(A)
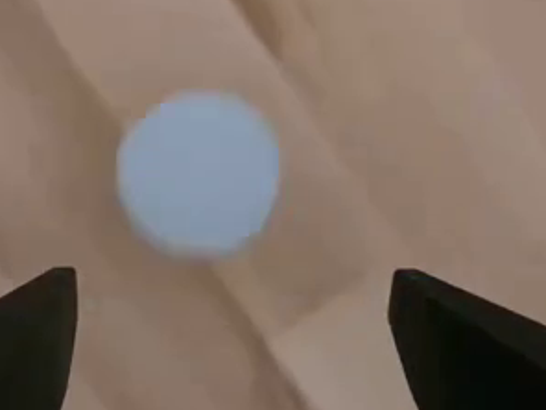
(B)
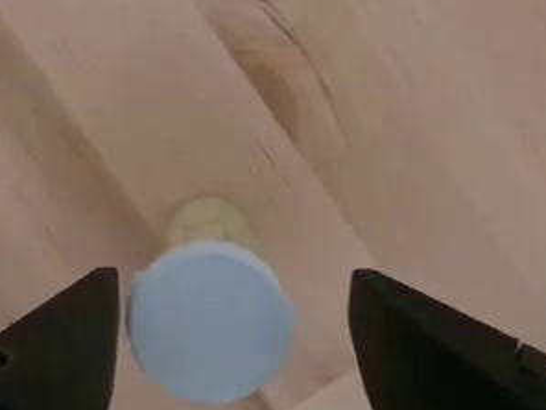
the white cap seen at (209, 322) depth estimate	92 mm.
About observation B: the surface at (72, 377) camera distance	73 mm.
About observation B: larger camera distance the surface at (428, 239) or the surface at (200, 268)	The surface at (428, 239).
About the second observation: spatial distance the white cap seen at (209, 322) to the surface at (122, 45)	79 mm.
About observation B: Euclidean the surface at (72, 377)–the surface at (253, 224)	84 mm.
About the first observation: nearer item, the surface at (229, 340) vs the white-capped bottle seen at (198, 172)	The white-capped bottle seen at (198, 172).
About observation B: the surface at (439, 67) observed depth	150 mm.
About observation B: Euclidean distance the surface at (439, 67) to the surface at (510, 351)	89 mm.
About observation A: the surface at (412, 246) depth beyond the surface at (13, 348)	91 mm.
